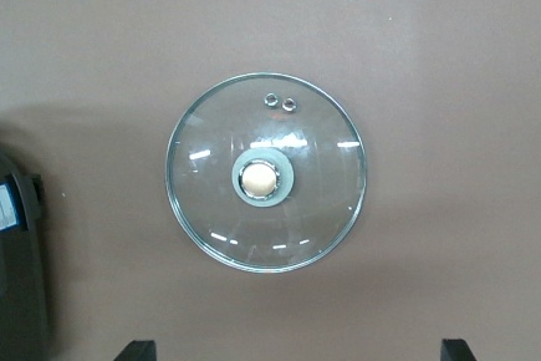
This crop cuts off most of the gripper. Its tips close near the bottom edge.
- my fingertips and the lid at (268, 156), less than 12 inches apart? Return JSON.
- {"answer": false}
